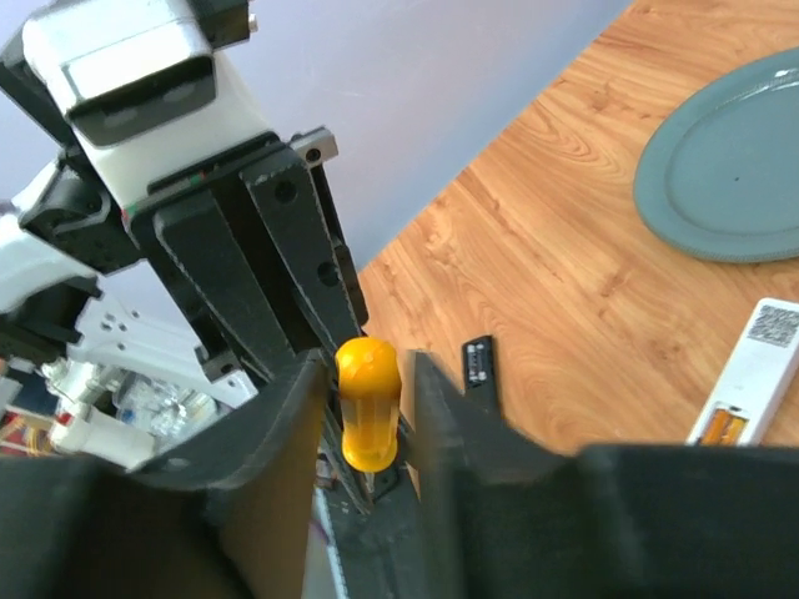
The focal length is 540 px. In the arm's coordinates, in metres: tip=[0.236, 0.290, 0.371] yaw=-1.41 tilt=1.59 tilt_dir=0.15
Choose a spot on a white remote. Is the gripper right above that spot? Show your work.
White remote: at (747, 393)
Spot straight below the gripper: (710, 593)
Error right in the image ≈ 0.074 m
Error up in the image ≈ 0.113 m
Image right, in the arm's axes = (cos(yaw), sin(yaw)) = (cos(-1.41), sin(-1.41)) = (0.160, -0.987)
Image up, in the arm's axes = (-sin(yaw), cos(yaw)) = (0.987, 0.160)
Move = error right × image right + error up × image up = 0.074 × (0.160, -0.987) + 0.113 × (0.987, 0.160) = (0.123, -0.055) m
Target = tip + move = (0.236, 0.290) + (0.123, -0.055) = (0.359, 0.235) m
Length of the move = √(0.123² + (-0.055)²) = 0.135 m
Lined up (within 0.02 m)? 0.135 ≥ 0.02, so no
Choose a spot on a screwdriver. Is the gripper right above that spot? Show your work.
Screwdriver: at (368, 371)
Spot straight below the gripper: (710, 593)
Error right in the image ≈ 0.017 m (as if seen from straight overhead; perspective puts the point's pixel left of the landing spot)
Error up in the image ≈ -0.014 m (as if seen from straight overhead; perspective puts the point's pixel above the landing spot)
Image right, in the arm's axes = (cos(yaw), sin(yaw)) = (cos(-1.41), sin(-1.41)) = (0.160, -0.987)
Image up, in the arm's axes = (-sin(yaw), cos(yaw)) = (0.987, 0.160)
Move = error right × image right + error up × image up = 0.017 × (0.160, -0.987) + (-0.014) × (0.987, 0.160) = (-0.011, -0.019) m
Target = tip + move = (0.236, 0.290) + (-0.011, -0.019) = (0.225, 0.271) m
Length of the move = √((-0.011)² + (-0.019)²) = 0.022 m
Lined up (within 0.02 m)? 0.022 ≥ 0.02, so no
